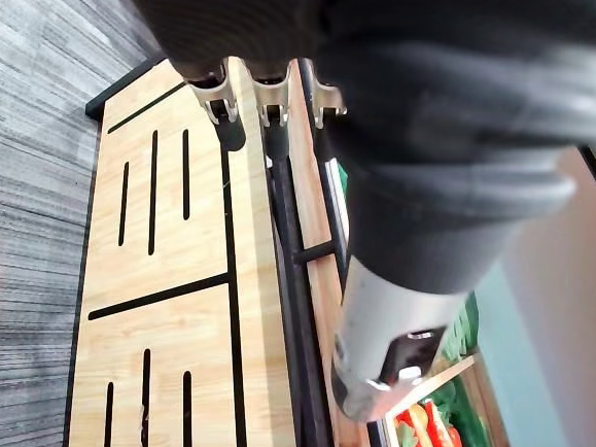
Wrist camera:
### What's the distance to point [53, 30] from the camera position? Answer in inches. Roughly is fine. Digits only.
39

### What's the distance to point [566, 122] from the camera position? Answer in inches. Roughly is fine. Digits only.
2

### What's the distance to point [46, 61] from the camera position? Answer in inches. Roughly is fine. Digits only.
36

### What's the distance to point [500, 98] from the camera position? Answer in inches. Roughly is fine. Digits only.
2

### What's the distance to point [359, 375] from the camera position? Answer in inches. Roughly is fine. Digits only.
3

### What's the distance to point [204, 125] from the camera position? Answer in inches. Roughly is fine. Digits only.
27

### Estimate depth: point [62, 65]. Answer in inches. Roughly is fine. Digits only.
38

### Estimate, in the real 3D scene, the distance from point [566, 122] to point [53, 30]. Answer in inches. Roughly is fine. Digits only.
53

